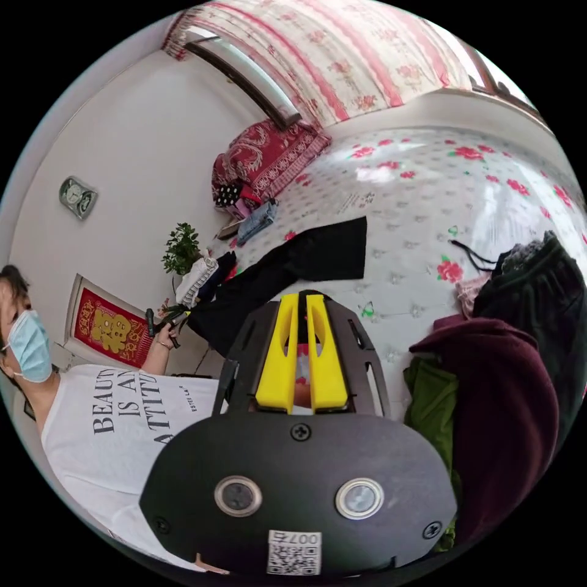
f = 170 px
Prompt: Can you tell how far the spot at pixel 204,263 is from the camera?
Response: It's 119.0 cm away.

Prompt: How distant is the spot at pixel 265,215 from the spot at pixel 405,326?
Response: I get 127.8 cm.

Prompt: 30 cm — is the spot at pixel 399,321 closer than that to the camera?
Response: No

Prompt: If I'm looking through this camera, how far away is the spot at pixel 405,326?
Response: 47.5 cm from the camera.

Prompt: How far into the scene is the spot at pixel 210,368, counting from the camera?
Response: 254.0 cm, roughly.

Prompt: what depth is the spot at pixel 212,309 at
Response: It's 109.5 cm away.

